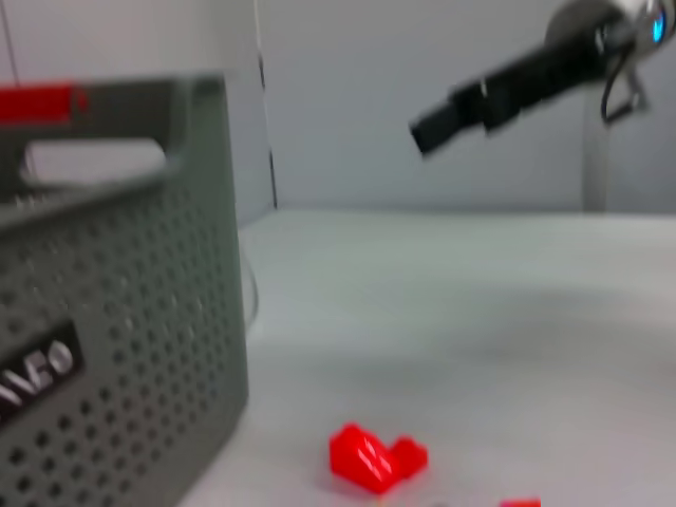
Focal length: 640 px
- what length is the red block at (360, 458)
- 3.7 centimetres
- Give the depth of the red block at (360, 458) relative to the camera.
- 30.0 centimetres
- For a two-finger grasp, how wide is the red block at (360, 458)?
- 2.3 centimetres
